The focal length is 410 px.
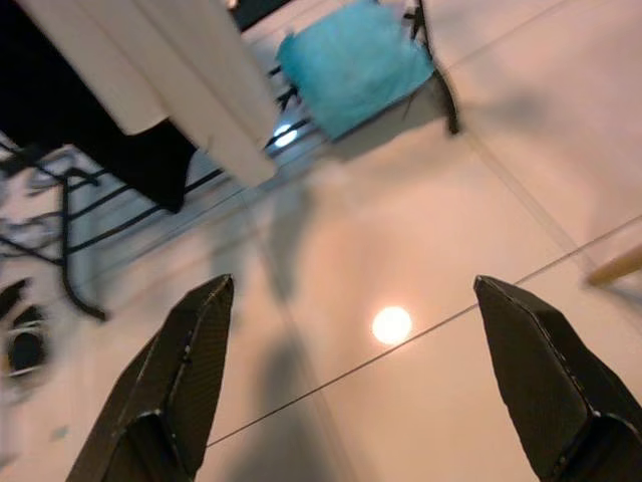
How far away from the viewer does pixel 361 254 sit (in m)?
0.887

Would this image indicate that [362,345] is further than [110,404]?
Yes

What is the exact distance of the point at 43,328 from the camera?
1.072m

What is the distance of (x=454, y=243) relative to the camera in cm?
83.9

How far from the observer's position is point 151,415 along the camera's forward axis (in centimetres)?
6.5

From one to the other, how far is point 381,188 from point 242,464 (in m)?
0.648

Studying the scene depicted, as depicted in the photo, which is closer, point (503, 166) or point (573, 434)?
point (573, 434)

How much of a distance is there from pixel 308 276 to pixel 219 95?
41.2cm

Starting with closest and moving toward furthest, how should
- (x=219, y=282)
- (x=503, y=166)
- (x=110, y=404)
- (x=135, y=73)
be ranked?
(x=110, y=404)
(x=219, y=282)
(x=135, y=73)
(x=503, y=166)

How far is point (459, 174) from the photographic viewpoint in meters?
0.907

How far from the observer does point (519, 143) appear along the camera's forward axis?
2.957ft

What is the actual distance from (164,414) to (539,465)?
70mm

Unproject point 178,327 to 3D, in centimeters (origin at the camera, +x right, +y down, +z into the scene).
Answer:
(-2.9, 1.9, 8.1)

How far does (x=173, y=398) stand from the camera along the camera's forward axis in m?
0.068

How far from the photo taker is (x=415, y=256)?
33.44 inches

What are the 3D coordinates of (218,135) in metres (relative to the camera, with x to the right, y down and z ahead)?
(-0.196, -0.192, 0.780)

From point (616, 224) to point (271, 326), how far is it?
2.339 feet

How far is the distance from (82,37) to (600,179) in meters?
0.930

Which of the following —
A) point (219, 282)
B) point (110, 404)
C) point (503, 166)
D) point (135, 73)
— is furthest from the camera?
point (503, 166)

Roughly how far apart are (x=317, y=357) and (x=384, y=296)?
0.604 ft

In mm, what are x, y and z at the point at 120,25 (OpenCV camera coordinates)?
(-273, -286, 555)

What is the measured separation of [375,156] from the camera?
1.005m

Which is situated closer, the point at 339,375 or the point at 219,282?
the point at 219,282
